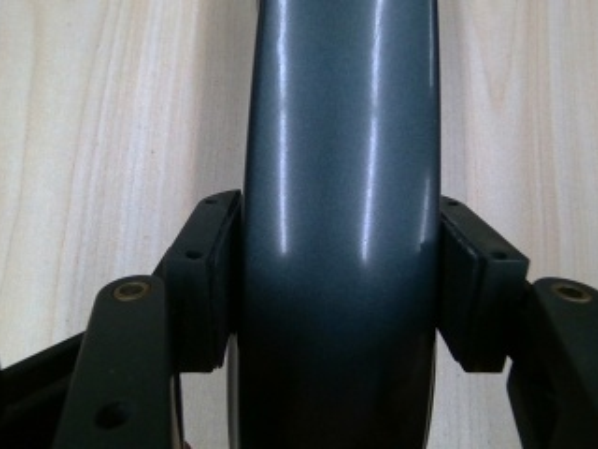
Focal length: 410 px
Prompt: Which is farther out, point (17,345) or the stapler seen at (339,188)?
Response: Point (17,345).

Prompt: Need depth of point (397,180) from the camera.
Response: 0.083 m.

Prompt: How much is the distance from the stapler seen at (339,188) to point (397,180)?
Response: 0.012 m.

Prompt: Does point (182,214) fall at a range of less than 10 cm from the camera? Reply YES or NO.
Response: NO.

